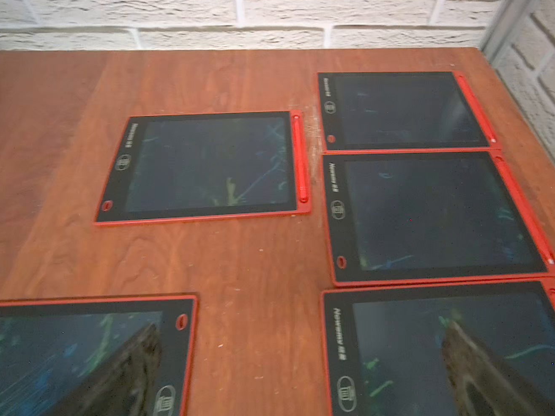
> How far is the writing tablet displaced sideways from the gripper fingers?
Left 11.4 cm
> What is the remaining forward travel for the fingers to reach the writing tablet?
23.0 cm
